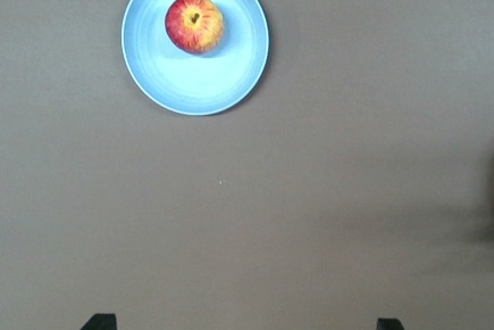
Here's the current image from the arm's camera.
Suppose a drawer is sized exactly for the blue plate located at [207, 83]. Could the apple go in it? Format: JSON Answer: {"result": "yes"}
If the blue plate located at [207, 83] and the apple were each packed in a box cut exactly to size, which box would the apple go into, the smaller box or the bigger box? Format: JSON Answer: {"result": "the smaller box"}
